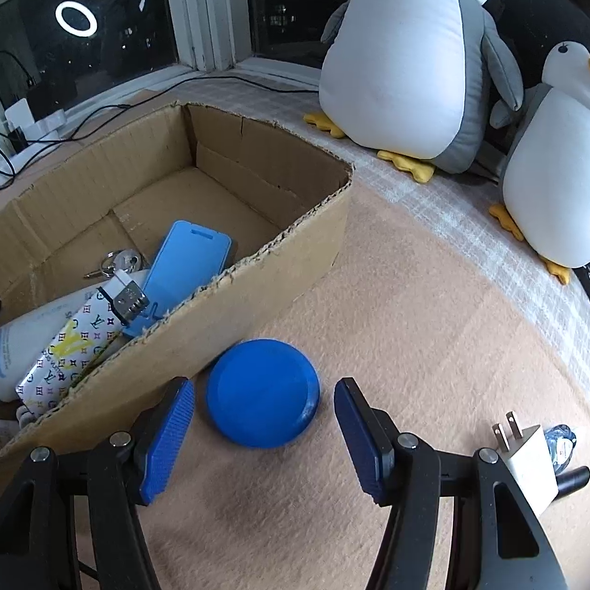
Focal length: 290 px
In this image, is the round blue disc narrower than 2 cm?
No.
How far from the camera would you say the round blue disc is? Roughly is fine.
12 cm.
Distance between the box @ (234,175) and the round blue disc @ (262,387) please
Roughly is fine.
15 cm.
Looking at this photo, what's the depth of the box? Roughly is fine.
19 cm.
